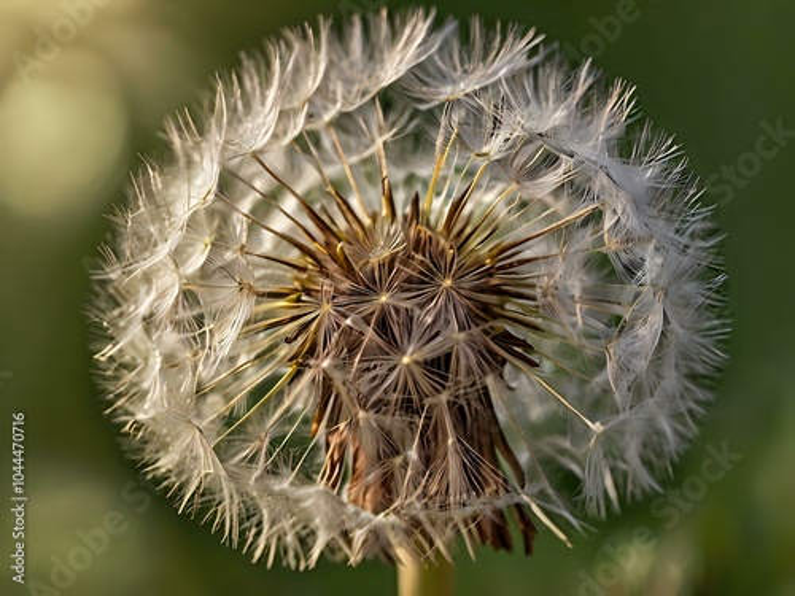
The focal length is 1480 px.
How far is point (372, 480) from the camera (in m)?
0.10
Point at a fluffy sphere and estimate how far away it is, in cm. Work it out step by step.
Location: (409, 296)
Opposite edges: (104, 334), (714, 258)
Size in the image = √((714 − 104)² + (334 − 258)²) = 615 px
Actual size ≈ 4.4 cm
Distance from the camera = focal length × actual size / size in the image = 1480 × 4.4 / 615 = 10.6 cm
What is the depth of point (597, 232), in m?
0.10
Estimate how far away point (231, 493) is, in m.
0.10
